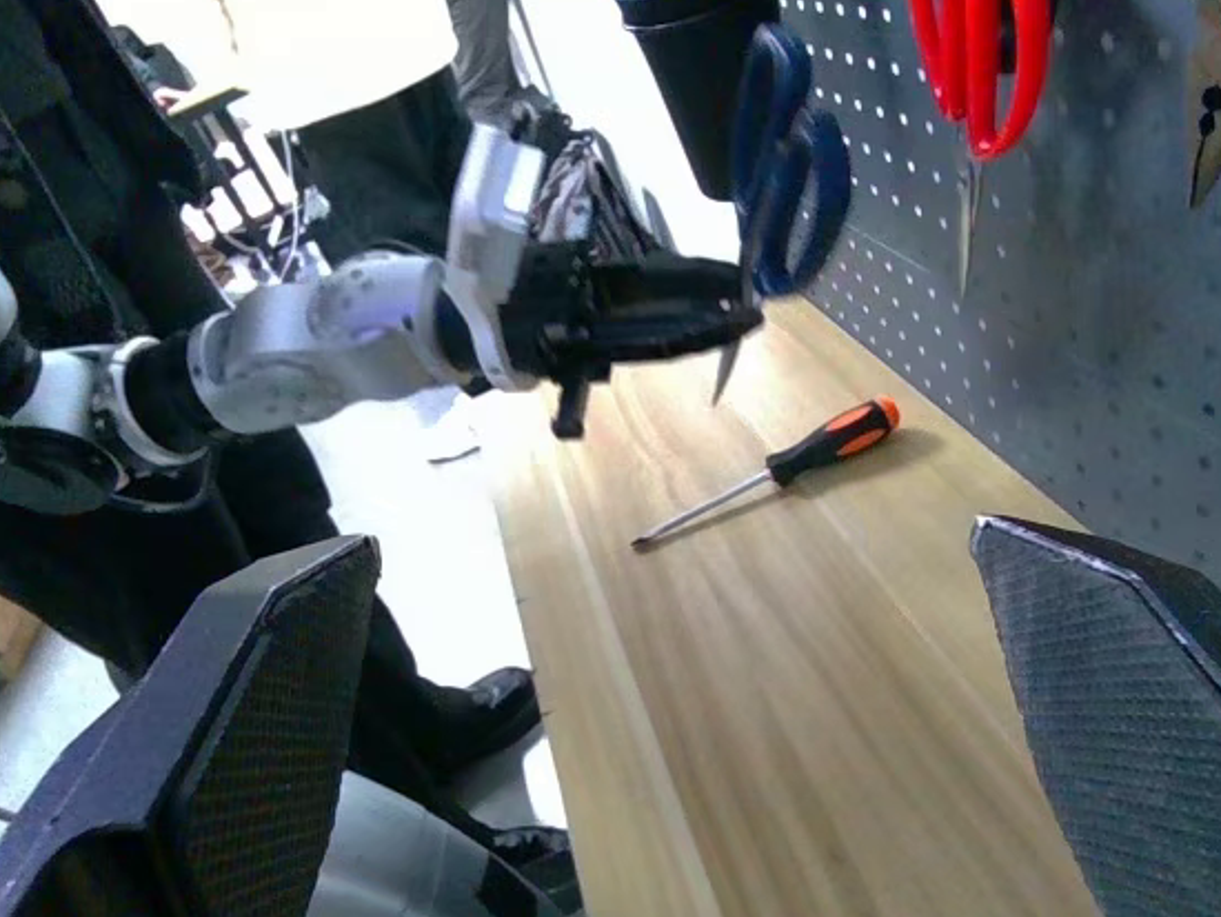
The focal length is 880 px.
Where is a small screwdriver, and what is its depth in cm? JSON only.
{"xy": [869, 422], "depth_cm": 52.8}
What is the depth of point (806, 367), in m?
0.632
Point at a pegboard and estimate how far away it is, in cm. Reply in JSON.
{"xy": [1131, 343], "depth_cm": 34.3}
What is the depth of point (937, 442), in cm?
51.7
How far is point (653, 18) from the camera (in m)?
0.408
